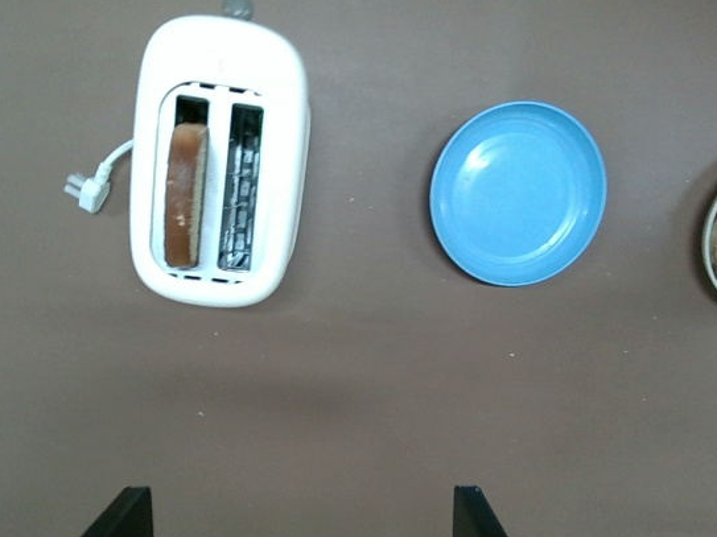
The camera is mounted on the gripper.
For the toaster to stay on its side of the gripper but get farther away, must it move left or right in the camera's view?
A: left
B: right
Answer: A
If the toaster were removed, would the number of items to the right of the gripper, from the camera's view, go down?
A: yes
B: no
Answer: B
